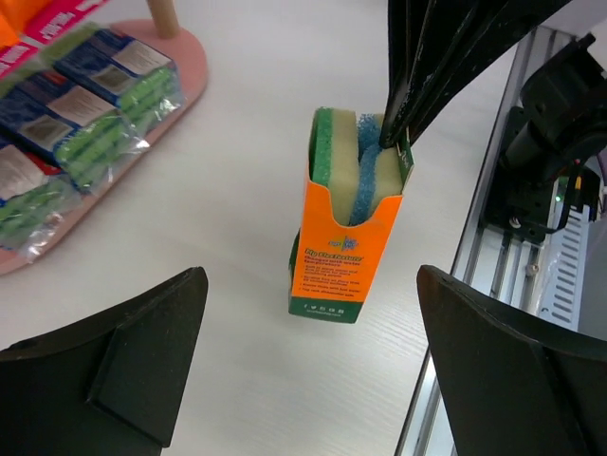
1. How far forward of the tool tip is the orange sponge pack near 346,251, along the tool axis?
0.037 metres
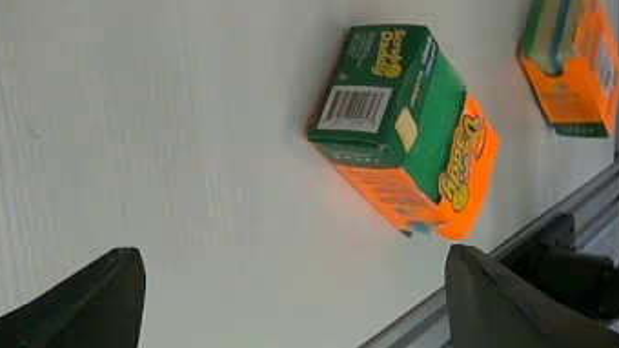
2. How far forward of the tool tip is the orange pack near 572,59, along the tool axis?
0.329 metres
